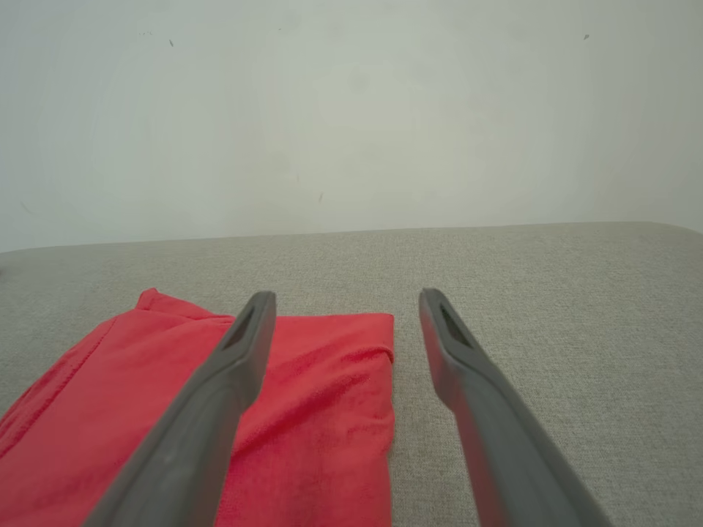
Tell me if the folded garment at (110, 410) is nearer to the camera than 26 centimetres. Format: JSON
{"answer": true}
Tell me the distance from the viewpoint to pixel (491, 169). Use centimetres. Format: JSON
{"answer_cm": 54.3}
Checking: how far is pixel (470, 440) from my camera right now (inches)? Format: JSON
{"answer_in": 2.8}
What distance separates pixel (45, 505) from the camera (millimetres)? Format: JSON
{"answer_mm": 143}
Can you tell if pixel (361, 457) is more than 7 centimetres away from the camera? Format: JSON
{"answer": true}
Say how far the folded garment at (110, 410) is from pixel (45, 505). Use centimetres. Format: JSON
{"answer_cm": 4.9}
